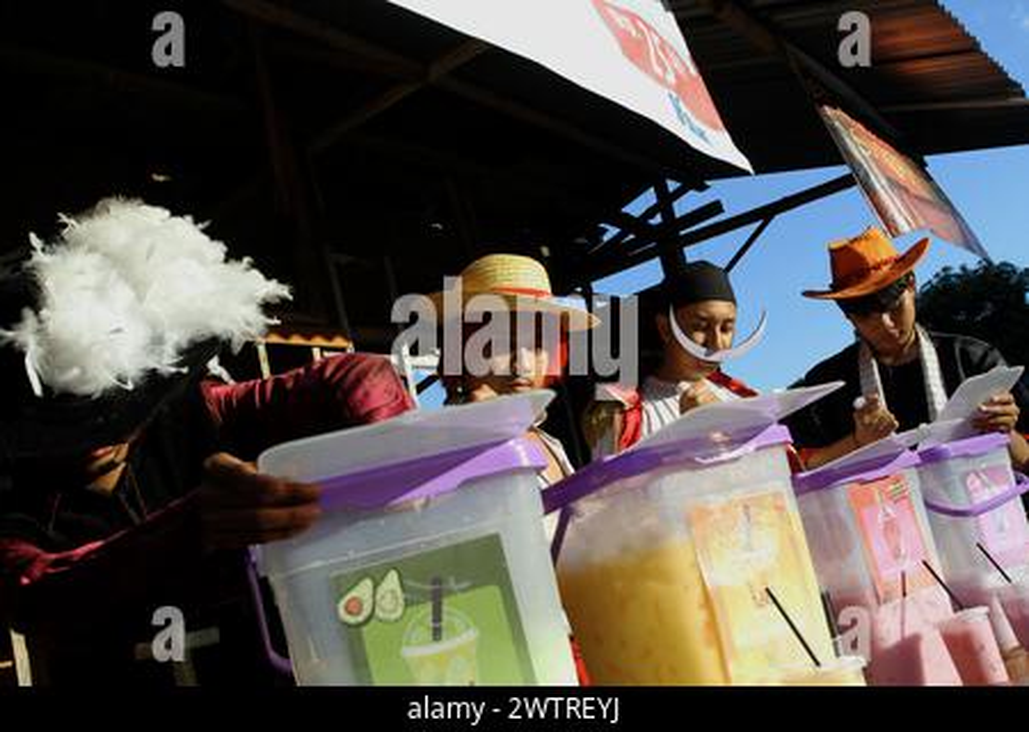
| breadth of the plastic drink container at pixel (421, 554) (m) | 0.31 |
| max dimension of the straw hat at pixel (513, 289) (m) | 0.29 |
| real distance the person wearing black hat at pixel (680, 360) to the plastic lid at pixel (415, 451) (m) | 1.18 |
